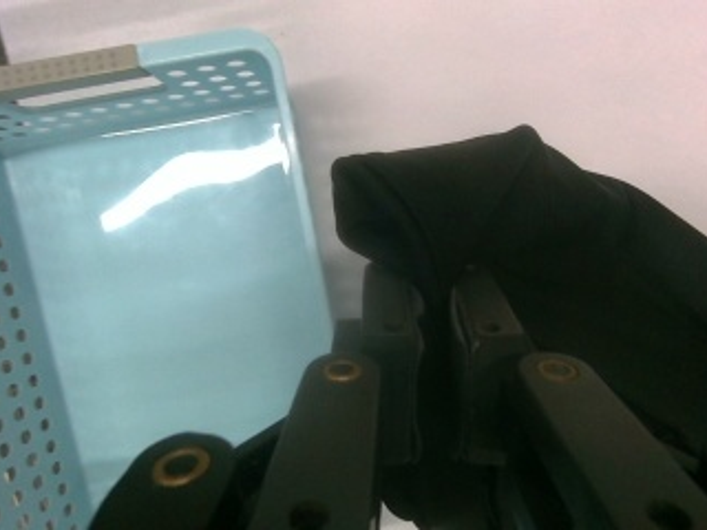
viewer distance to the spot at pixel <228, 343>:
321 mm
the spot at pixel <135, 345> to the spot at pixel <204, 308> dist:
53 mm
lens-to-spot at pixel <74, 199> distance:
313 mm
